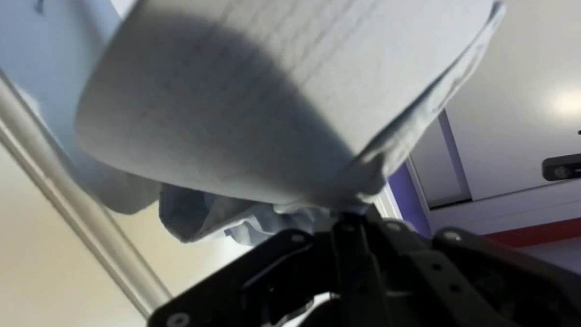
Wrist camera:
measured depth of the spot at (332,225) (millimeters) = 131
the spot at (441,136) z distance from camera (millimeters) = 1115
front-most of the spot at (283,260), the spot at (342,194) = spot at (283,260)
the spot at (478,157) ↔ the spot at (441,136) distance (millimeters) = 143
